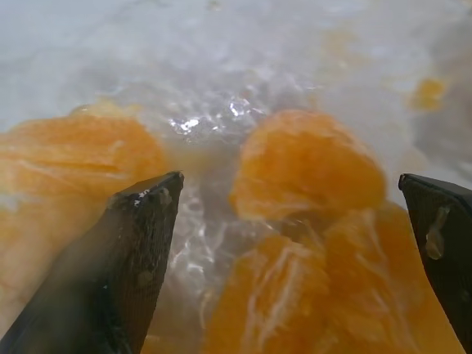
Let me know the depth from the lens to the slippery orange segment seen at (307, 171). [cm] Somewhere near 9.7 centimeters.
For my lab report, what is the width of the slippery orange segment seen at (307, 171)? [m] The slippery orange segment seen at (307, 171): about 0.041 meters.
